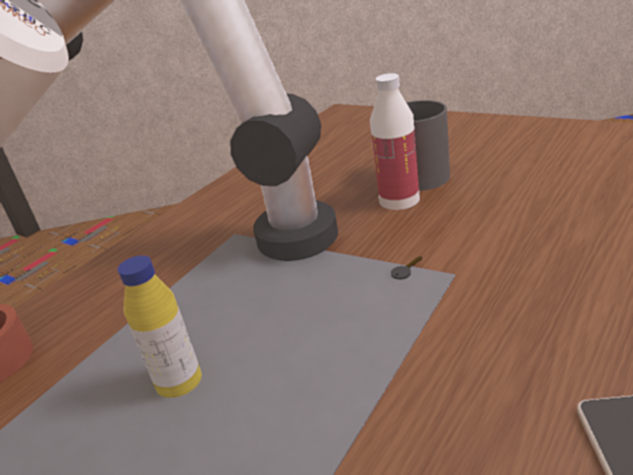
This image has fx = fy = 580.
Between the bottle at pixel (158, 329) and the key at pixel (404, 270), the distance is 298 mm.
Seen from the camera, the key at pixel (404, 270) lies at a depth of 691 mm.
The depth of the bottle at pixel (158, 329) is 533 mm.
The distance from the camera to point (147, 456) is 517 mm.
Measured from the camera, point (605, 406) is 477 mm away.
Of point (449, 116) and point (436, 112), the one sitting further away is point (449, 116).
The distance between the lens and point (562, 288) is 625 mm.
